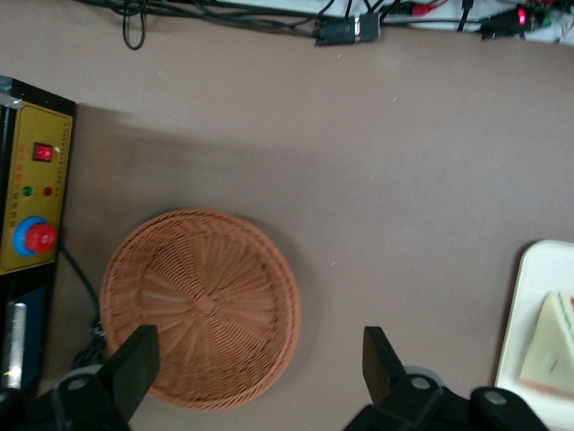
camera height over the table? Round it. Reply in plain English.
The camera is at 0.52m.
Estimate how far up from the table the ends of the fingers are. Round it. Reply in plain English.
I'd estimate 0.36m.
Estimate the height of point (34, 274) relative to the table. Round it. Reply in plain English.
Its height is 0.05m.
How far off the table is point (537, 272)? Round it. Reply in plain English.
Its height is 0.00m.
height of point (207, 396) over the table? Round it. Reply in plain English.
It's 0.04m up.
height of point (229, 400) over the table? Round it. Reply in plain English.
It's 0.05m up.
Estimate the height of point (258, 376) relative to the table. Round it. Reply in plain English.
Its height is 0.04m.
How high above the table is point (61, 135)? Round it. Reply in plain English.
It's 0.04m up.
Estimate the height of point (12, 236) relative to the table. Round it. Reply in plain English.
Its height is 0.10m.
